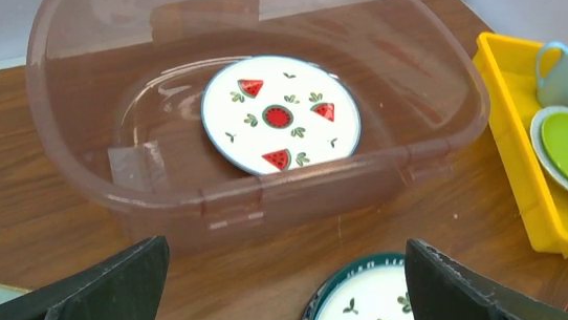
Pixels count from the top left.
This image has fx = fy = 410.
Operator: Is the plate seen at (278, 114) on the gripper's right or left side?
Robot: left
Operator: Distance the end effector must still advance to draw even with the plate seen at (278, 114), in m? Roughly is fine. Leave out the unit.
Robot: 0.34
